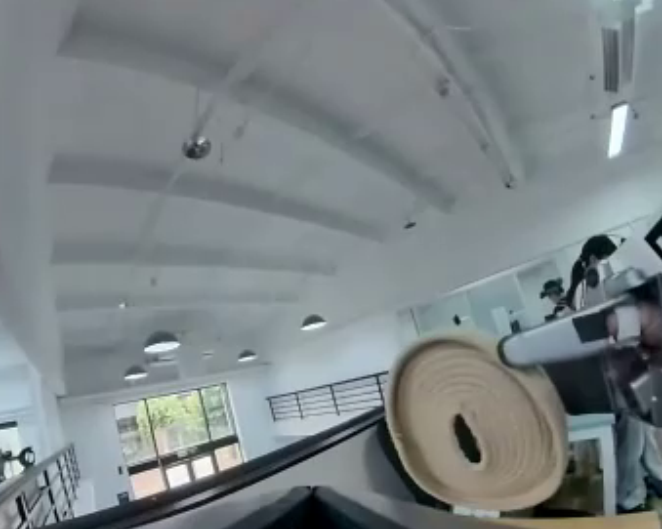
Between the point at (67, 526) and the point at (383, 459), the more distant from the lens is the point at (383, 459).
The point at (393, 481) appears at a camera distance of 0.896 m.
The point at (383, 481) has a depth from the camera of 0.871 m.
